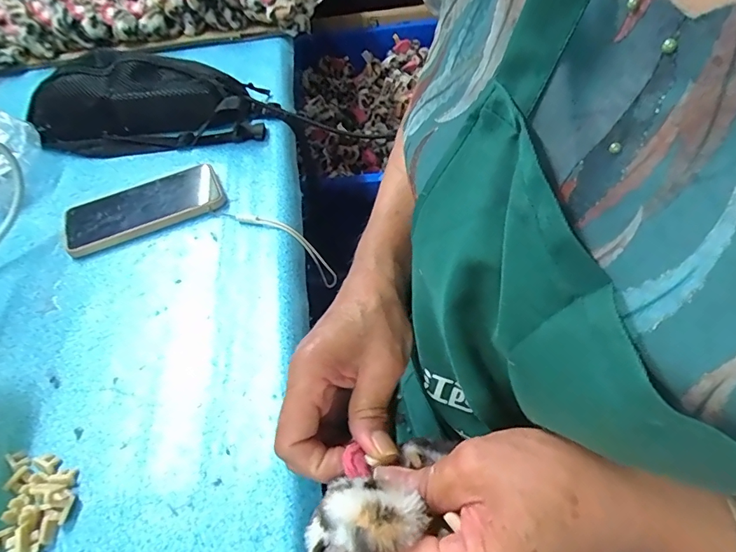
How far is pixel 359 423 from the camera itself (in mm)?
249

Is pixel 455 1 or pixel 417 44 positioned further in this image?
pixel 417 44

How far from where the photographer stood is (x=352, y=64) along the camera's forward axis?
116.5 cm

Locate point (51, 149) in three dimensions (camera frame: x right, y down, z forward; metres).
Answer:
(-0.389, -0.155, 0.542)

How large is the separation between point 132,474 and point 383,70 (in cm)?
104.5

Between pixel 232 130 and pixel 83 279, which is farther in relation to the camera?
pixel 232 130

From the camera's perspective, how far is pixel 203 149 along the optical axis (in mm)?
554

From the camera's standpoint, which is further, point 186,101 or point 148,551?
point 186,101

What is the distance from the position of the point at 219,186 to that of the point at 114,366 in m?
0.232

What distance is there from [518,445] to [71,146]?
1.998ft

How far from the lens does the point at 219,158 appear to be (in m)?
0.541

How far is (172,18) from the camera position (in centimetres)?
74.2

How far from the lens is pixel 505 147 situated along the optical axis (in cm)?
18.6

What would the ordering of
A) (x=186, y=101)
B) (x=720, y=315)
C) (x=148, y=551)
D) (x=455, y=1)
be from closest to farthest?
(x=720, y=315) → (x=455, y=1) → (x=148, y=551) → (x=186, y=101)

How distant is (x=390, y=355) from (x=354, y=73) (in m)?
1.095

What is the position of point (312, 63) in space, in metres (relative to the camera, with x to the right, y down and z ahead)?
(-0.140, -0.537, 1.114)

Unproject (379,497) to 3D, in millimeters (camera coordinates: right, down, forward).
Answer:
(5, 100, 198)

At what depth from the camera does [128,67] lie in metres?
0.543

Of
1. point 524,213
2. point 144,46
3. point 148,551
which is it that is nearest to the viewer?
point 524,213

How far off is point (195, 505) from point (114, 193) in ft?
1.180

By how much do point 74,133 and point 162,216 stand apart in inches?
8.09

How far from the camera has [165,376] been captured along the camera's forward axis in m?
0.360

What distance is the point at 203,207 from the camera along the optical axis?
0.472 meters
